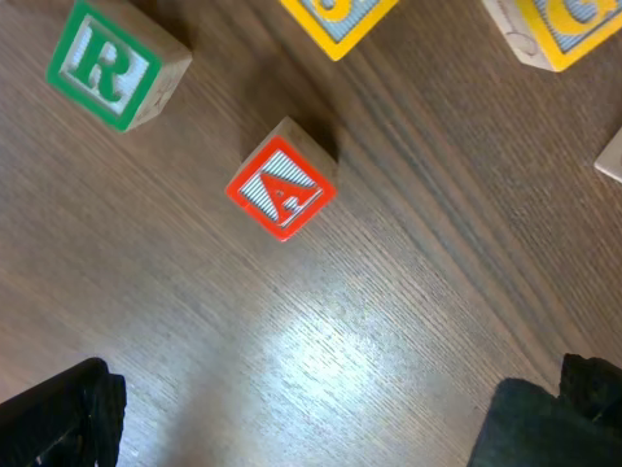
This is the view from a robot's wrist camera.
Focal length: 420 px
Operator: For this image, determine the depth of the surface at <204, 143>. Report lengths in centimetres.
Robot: approx. 17.7 cm
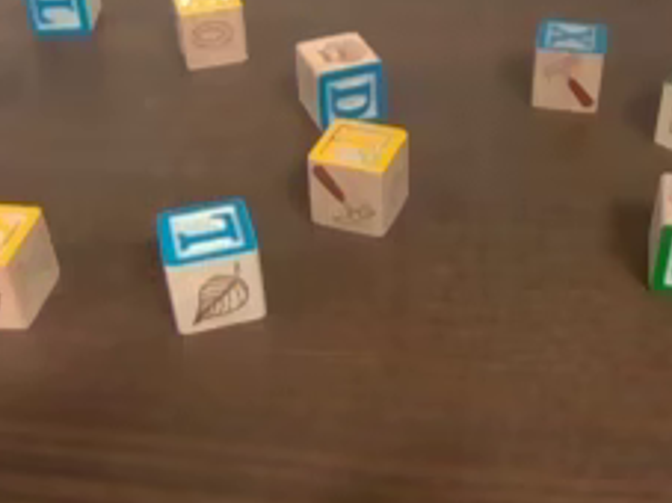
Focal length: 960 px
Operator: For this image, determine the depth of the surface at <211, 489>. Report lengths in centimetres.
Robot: approx. 28.4 cm
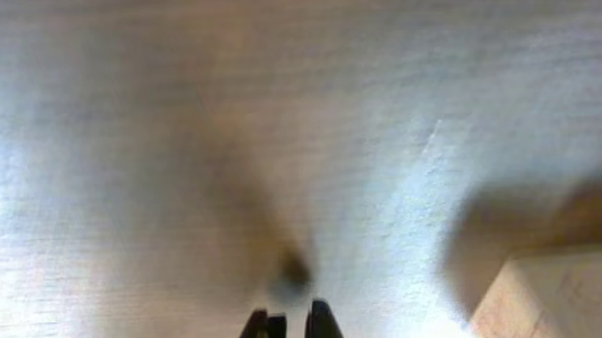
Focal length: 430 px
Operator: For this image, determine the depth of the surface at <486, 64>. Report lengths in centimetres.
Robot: approx. 6.4 cm
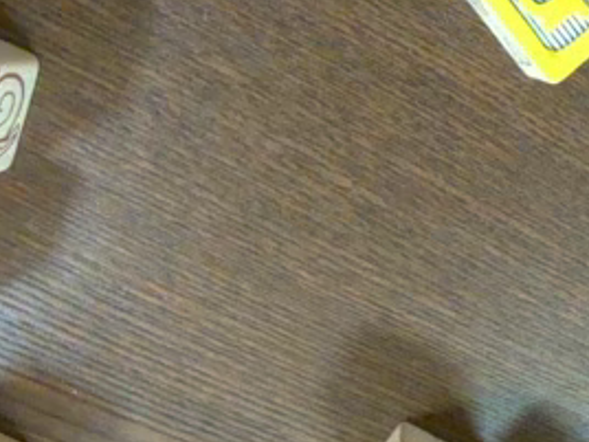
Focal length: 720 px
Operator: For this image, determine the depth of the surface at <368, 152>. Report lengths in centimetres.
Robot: approx. 18.0 cm
